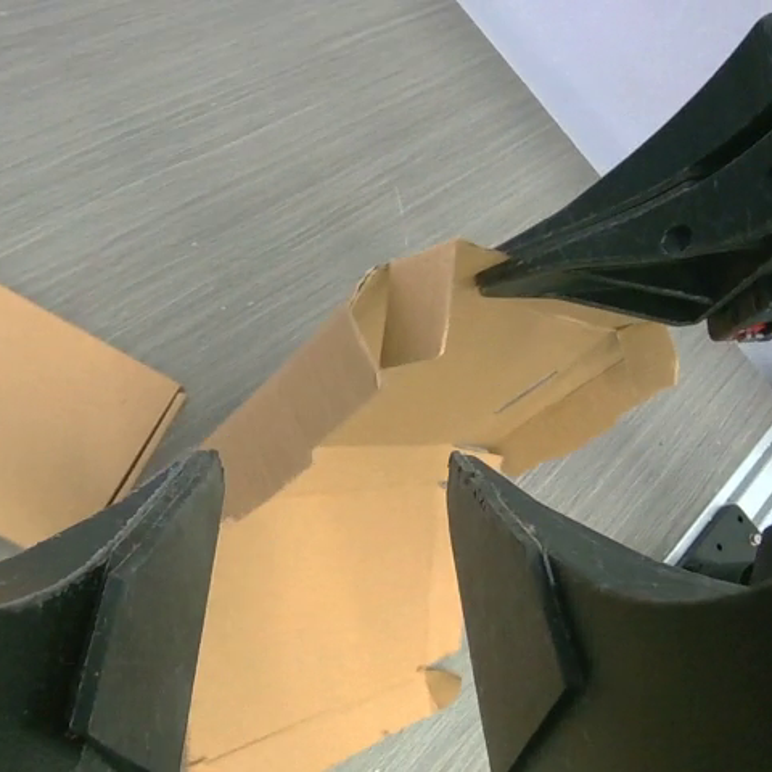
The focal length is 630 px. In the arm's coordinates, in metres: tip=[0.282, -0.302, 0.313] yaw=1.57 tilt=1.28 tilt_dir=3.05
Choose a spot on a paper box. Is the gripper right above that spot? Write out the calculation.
Paper box: pixel (333, 610)
Where the gripper would land: (200, 583)
Offset right in the picture: about 0.080 m
Offset up in the picture: about -0.018 m
Picture right, in the arm's axes = (cos(yaw), sin(yaw)) = (cos(1.57), sin(1.57)) = (0.001, 1.000)
Picture up, in the arm's axes = (-sin(yaw), cos(yaw)) = (-1.000, 0.001)
Move = offset right * picture right + offset up * picture up = 0.080 * (0.001, 1.000) + (-0.018) * (-1.000, 0.001) = (0.018, 0.080) m
Target = tip + move = (0.282, -0.302) + (0.018, 0.080) = (0.300, -0.222) m
Distance to move = sqrt(0.018^2 + 0.080^2) = 0.082 m
Lined up (within 0.02 m)? 0.082 >= 0.02, so no
